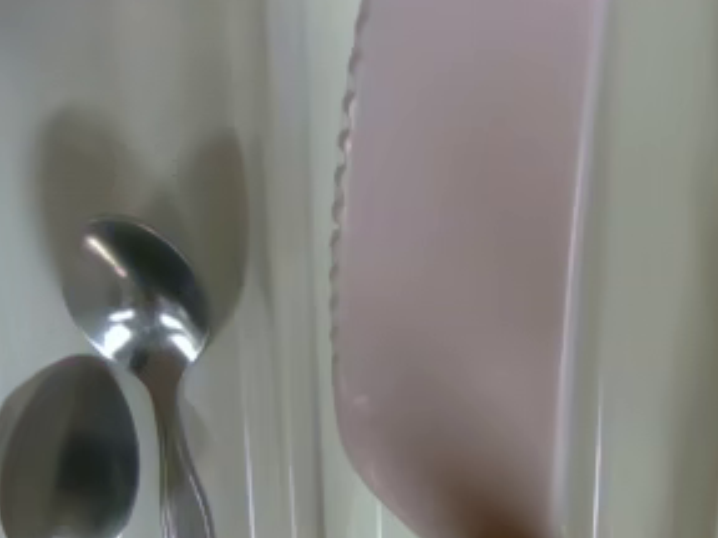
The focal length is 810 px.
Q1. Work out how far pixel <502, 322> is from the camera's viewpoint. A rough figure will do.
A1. The camera is 84 mm from pixel <502, 322>.

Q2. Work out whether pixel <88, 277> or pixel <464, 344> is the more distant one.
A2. Pixel <88, 277> sits farther back.

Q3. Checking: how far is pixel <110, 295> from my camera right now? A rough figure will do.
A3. 171 mm from the camera.

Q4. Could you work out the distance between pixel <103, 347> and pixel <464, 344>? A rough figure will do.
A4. Somewhere around 114 mm.

